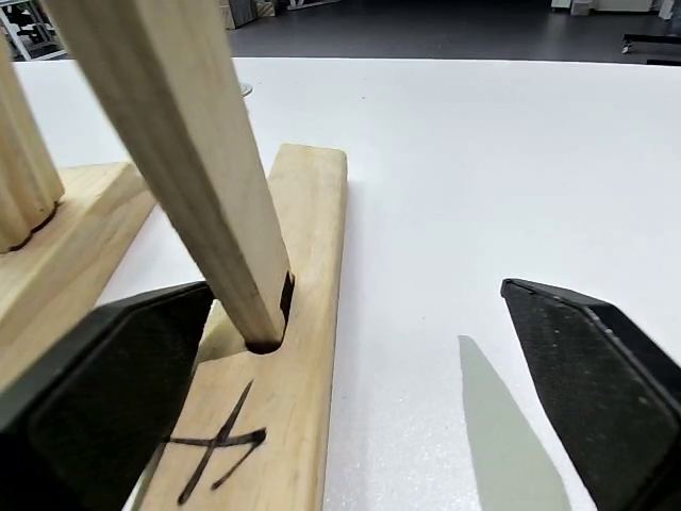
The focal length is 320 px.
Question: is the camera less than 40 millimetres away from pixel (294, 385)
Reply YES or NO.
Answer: NO

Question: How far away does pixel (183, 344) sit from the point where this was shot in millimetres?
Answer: 78

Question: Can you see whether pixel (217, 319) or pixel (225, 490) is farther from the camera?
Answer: pixel (217, 319)

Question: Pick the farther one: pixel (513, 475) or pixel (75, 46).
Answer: pixel (513, 475)

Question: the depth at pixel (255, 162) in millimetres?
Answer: 71

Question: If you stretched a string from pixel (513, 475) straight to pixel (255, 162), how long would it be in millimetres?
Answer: 97

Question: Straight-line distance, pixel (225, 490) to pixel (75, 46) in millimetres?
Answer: 76

